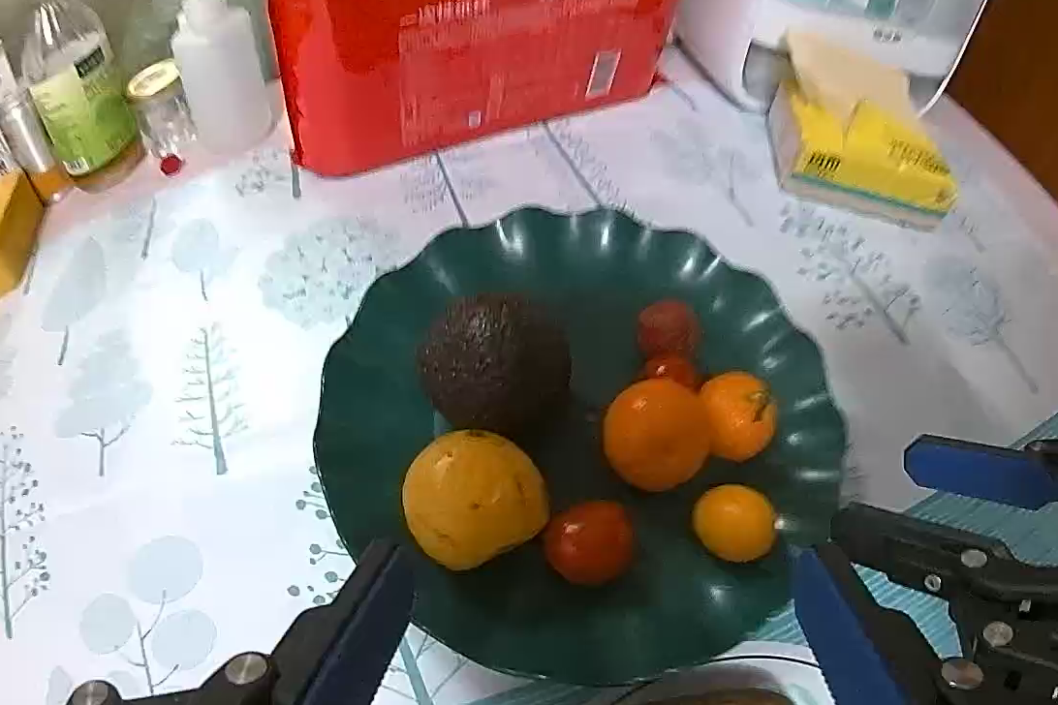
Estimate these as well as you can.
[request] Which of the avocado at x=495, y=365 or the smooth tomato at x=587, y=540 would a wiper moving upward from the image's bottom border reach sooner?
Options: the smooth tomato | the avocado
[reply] the smooth tomato
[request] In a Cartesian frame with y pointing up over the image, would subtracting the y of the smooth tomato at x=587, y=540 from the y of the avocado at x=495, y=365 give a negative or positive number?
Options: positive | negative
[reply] positive
